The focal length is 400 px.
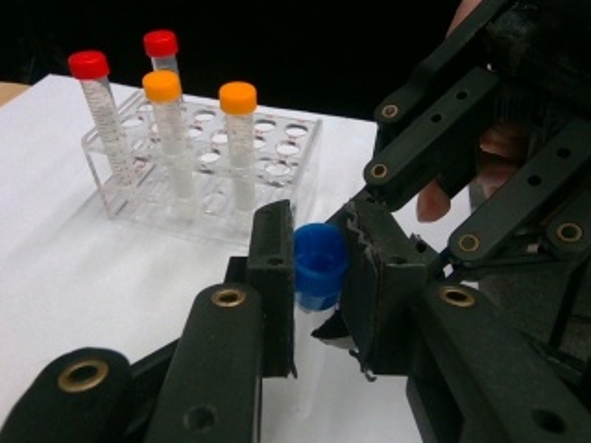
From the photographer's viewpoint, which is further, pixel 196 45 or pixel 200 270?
pixel 196 45

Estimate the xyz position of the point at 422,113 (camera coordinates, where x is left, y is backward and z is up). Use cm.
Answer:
(-4.2, -13.5, 3.6)

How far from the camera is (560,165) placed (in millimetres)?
105

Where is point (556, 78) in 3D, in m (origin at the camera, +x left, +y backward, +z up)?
(-0.072, -0.113, 0.040)

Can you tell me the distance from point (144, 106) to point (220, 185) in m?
0.094

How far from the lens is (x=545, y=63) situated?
114 millimetres

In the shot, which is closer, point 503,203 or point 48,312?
point 503,203

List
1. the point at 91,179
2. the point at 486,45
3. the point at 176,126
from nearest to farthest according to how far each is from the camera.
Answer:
the point at 486,45 → the point at 176,126 → the point at 91,179

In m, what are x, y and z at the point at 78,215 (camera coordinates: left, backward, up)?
(0.177, -0.318, 0.005)

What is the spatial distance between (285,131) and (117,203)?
0.142 m

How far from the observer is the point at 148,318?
0.254 metres

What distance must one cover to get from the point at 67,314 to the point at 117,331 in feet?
0.122

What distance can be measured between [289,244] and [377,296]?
0.020m

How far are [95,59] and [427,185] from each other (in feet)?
0.690

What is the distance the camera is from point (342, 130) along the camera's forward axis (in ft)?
1.392

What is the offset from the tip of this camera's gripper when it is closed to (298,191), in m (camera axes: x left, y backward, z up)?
(0.004, -0.148, 0.027)

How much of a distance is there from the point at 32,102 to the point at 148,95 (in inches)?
11.97

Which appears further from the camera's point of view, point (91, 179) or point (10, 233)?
point (91, 179)

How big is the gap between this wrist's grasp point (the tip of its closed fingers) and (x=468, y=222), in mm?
41

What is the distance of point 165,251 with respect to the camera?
0.966ft

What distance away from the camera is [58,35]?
120.2 cm

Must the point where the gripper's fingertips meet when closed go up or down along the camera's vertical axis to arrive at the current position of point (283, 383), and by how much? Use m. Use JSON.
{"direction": "down", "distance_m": 0.085}

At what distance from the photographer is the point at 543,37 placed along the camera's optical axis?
117 mm

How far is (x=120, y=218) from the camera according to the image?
12.45 inches

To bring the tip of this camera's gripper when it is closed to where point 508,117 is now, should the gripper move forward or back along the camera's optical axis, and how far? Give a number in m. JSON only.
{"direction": "forward", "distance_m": 0.021}

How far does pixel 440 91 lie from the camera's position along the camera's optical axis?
13.5 cm

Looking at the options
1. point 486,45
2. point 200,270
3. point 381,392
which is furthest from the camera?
point 200,270
